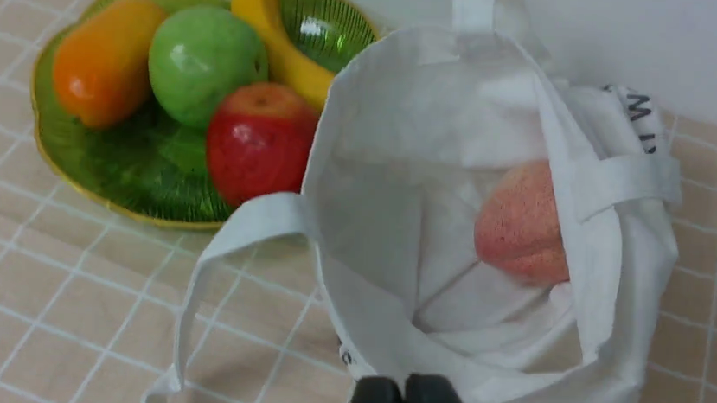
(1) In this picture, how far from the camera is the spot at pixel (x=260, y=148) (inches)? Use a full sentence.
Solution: The distance from the camera to the spot at pixel (x=260, y=148) is 18.8 inches.
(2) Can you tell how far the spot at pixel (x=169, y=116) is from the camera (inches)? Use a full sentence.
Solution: From where the picture was taken, the spot at pixel (x=169, y=116) is about 22.9 inches away.
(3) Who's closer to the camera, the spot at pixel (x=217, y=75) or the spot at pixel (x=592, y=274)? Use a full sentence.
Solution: Between the spot at pixel (x=217, y=75) and the spot at pixel (x=592, y=274), the one more in the foreground is the spot at pixel (x=592, y=274).
